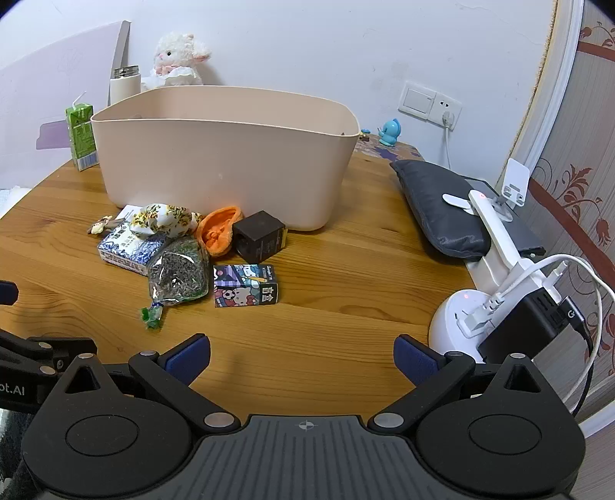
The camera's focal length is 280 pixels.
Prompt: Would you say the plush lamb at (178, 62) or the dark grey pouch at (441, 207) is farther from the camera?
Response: The plush lamb

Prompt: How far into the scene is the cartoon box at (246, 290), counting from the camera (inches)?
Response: 8.7 in

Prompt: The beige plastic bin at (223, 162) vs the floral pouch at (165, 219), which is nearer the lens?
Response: The floral pouch

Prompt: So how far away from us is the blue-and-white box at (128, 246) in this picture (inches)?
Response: 8.9 in

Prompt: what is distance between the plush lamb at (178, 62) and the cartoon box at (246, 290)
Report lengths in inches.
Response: 24.8 in

